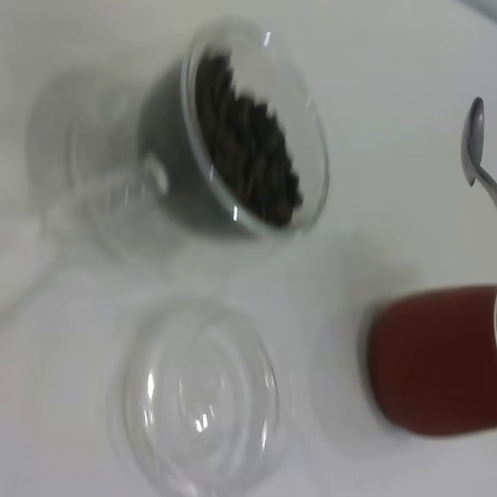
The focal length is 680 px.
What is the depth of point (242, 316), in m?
0.356
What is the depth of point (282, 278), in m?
0.390
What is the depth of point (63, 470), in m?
0.258
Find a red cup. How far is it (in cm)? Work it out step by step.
Position in the image: (442, 345)
Opposite edges: (443, 291), (462, 432)
Size in pixels = sqrt((462 - 443)^2 + (432 - 291)^2) = 142 px
Actual size ≈ 8.5 cm
Distance = focal length * actual size / size in pixels = 680 * 8.5 / 142 = 40.7 cm
